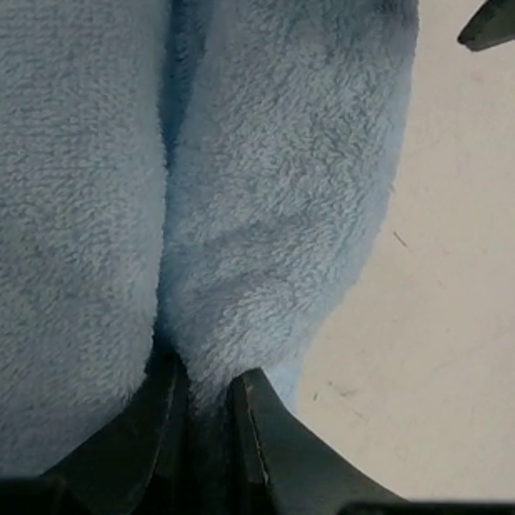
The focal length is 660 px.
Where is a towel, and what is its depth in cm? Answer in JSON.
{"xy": [294, 17], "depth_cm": 13.2}
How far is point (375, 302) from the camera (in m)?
0.229
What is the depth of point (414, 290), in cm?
24.5
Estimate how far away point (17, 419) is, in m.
0.128
